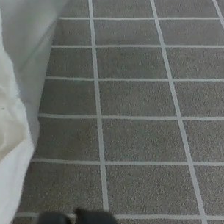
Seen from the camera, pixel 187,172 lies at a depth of 0.399 metres.
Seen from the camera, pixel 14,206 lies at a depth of 0.254 metres.
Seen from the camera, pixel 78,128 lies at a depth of 0.423 metres.
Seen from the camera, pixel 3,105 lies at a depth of 0.347 metres.
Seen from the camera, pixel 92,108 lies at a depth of 0.440 metres.
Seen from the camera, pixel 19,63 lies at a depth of 0.372 metres.
